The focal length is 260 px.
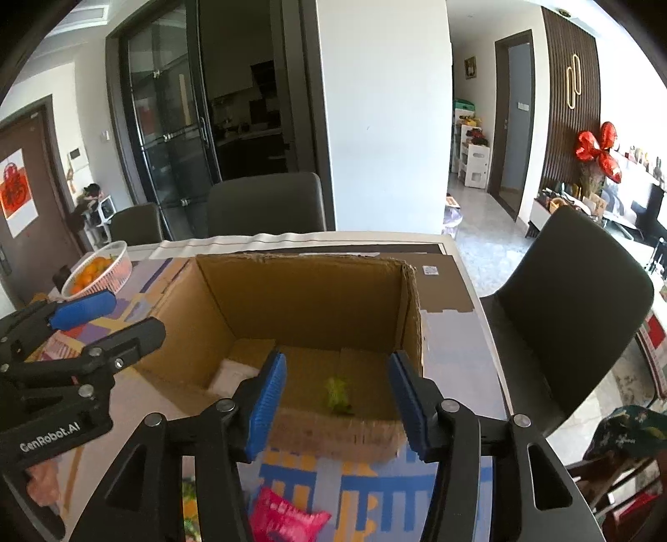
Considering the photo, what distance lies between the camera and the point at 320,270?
241 millimetres

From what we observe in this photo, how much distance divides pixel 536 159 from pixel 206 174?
2.65 metres

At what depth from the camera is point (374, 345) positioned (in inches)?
11.88

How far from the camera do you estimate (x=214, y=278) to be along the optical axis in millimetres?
272

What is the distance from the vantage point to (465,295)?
394 millimetres

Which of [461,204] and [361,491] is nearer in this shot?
[361,491]

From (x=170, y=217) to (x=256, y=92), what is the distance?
2.29 meters

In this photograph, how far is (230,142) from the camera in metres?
2.83

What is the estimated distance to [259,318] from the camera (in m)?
0.30

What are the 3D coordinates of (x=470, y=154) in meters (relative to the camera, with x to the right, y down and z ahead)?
(1.678, -1.672, 2.622)

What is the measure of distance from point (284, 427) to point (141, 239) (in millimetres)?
892

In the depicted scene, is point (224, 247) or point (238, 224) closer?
point (224, 247)

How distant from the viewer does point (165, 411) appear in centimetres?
26.2

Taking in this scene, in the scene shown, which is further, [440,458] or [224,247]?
[224,247]

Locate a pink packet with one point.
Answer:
(287, 519)

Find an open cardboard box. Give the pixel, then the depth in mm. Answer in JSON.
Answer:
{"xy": [309, 291], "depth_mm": 260}

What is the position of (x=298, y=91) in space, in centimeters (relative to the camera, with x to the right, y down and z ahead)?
(-20.3, -102.7, 105.6)

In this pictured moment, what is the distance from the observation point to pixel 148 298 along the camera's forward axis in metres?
0.45

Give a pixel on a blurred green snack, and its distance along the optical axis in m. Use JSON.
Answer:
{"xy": [339, 395], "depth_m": 0.262}

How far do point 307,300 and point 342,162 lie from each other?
1087 mm
